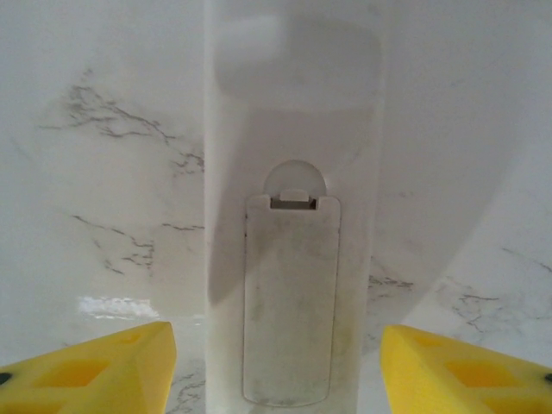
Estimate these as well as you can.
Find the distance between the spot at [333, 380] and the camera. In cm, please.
9.7
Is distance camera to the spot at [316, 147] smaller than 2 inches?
no
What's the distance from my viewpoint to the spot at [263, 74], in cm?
8.3
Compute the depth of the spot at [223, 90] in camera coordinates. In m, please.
0.084
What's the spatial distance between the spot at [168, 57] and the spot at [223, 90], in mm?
29
